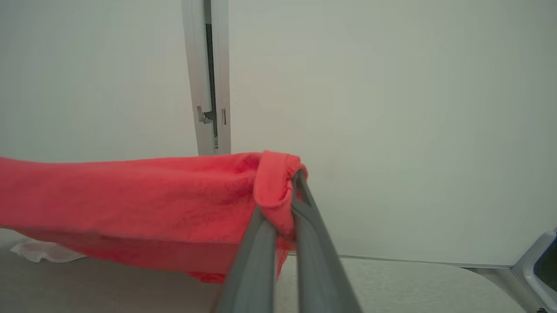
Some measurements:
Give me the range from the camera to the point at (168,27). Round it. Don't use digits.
forty centimetres

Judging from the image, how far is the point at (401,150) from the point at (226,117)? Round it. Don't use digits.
forty-one centimetres

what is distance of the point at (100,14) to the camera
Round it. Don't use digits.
forty centimetres

